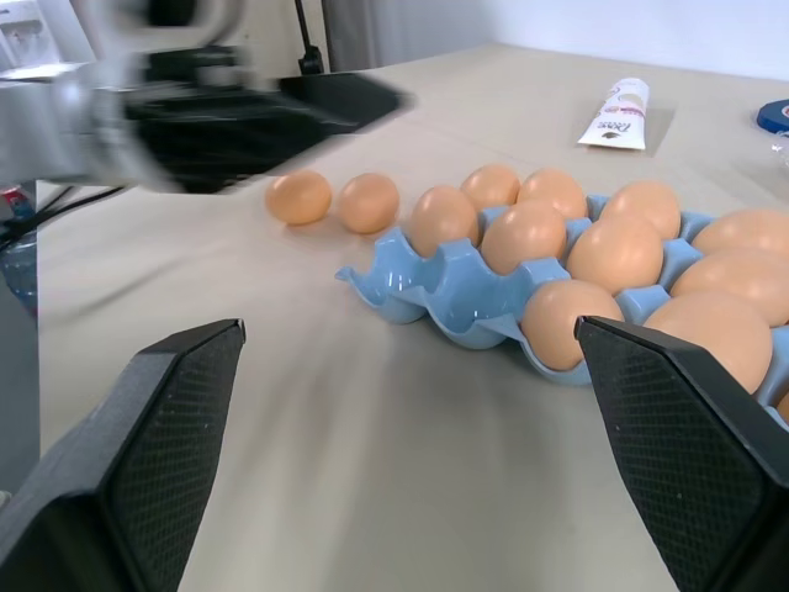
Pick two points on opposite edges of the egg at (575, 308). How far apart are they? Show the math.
Actual span: about 4.0 cm
Endpoints: (534, 350), (598, 286)
Span in pixels = sqrt((598 - 534)^2 + (350 - 286)^2) = 91 px
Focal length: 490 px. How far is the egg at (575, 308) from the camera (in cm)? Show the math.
Depth = focal length * actual span / span in pixels = 490 * 4.0 / 91 = 21.5 cm
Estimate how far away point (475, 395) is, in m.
0.22
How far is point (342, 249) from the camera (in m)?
0.34
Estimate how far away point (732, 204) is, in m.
0.34
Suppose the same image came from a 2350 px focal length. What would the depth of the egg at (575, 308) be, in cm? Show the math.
Depth = focal length * actual span / span in pixels = 2350 * 4.0 / 91 = 103.3 cm
